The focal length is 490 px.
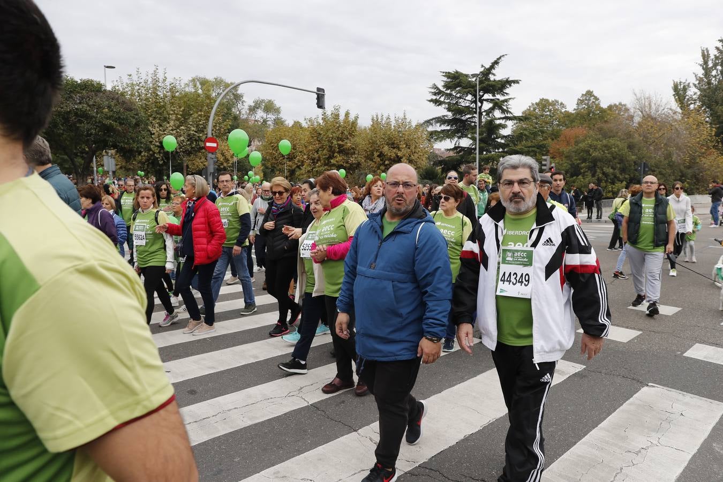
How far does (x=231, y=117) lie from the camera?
5112 centimetres

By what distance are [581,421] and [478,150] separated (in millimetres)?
39890

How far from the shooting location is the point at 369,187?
11734 mm

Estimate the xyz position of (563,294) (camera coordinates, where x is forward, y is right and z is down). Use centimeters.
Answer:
(302, 124, 33)

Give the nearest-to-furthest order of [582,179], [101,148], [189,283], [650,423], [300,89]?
[650,423] → [189,283] → [300,89] → [101,148] → [582,179]

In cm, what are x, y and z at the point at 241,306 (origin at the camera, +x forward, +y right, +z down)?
(809, -198, 108)

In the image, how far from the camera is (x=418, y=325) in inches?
123

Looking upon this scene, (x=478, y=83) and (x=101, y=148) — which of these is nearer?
(x=101, y=148)

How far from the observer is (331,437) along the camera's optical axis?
149 inches

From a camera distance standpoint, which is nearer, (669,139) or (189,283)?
(189,283)

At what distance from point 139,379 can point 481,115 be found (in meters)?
46.3

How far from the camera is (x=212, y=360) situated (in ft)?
18.3

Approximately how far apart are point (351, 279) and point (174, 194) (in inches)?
249

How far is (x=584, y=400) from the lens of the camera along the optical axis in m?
4.47

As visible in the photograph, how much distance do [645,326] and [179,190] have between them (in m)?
10.9

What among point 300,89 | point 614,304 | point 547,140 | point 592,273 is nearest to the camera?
point 592,273

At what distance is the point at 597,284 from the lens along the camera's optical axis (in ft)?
9.70

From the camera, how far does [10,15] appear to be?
0.77 m

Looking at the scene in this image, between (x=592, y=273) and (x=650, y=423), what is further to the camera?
(x=650, y=423)

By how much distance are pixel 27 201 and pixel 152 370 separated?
0.33m

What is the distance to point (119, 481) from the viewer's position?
77 centimetres

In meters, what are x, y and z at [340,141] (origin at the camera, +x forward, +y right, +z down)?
(35.22, -1.48, -7.15)

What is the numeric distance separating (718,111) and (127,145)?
52.0 metres
